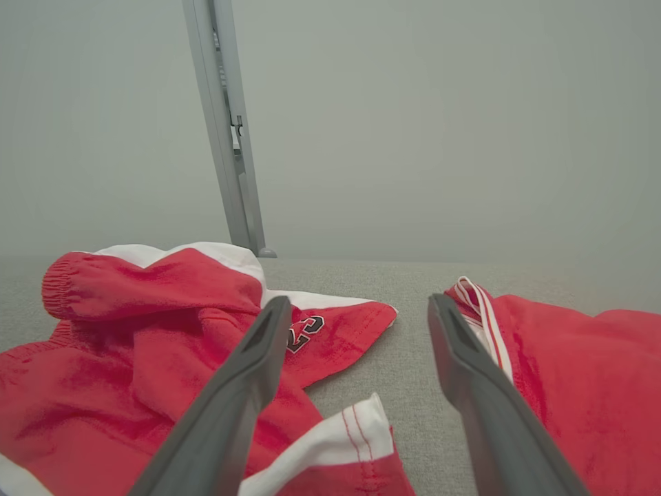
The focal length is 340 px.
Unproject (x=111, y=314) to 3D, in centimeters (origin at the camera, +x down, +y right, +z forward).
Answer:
(4.3, -14.2, 22.5)

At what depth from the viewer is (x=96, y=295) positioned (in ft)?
0.734

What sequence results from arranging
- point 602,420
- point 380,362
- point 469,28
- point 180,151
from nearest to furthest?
point 602,420
point 380,362
point 469,28
point 180,151

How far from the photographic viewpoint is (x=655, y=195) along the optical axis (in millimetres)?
520

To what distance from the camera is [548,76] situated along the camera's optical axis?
477mm

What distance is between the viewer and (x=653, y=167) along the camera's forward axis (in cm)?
50.1

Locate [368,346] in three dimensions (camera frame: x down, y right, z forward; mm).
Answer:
(71, 27, 241)

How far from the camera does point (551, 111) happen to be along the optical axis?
49.8 cm

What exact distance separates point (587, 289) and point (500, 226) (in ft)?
0.968

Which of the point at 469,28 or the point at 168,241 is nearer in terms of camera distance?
the point at 469,28

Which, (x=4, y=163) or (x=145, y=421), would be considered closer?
(x=145, y=421)

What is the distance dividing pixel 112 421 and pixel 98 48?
24.51 inches

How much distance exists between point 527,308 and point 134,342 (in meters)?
0.286

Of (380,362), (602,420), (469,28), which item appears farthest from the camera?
(469,28)

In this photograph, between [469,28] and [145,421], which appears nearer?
[145,421]

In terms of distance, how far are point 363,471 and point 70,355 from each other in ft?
0.622

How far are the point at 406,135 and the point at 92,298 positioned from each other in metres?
0.486

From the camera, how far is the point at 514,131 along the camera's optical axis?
20.52 inches

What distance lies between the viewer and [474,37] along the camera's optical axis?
0.476m

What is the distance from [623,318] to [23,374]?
1.373ft

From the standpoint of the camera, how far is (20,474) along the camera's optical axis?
16.9 centimetres

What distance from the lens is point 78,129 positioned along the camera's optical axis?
2.060ft

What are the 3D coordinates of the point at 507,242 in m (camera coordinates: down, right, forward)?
(-0.010, 0.329, 0.607)
